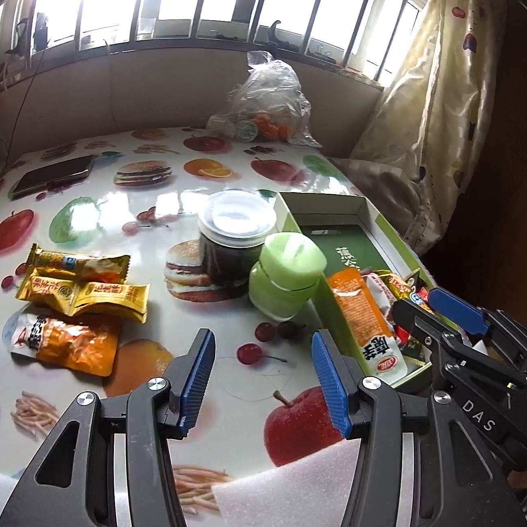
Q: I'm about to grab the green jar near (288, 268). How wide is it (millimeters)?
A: 50 mm
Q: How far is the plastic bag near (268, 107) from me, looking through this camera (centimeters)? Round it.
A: 42 cm
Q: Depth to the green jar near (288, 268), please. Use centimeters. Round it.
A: 18 cm
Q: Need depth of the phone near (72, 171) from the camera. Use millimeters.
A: 298 mm
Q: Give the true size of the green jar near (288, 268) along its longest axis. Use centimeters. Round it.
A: 7 cm
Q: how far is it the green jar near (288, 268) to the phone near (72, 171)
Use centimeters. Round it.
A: 39 cm
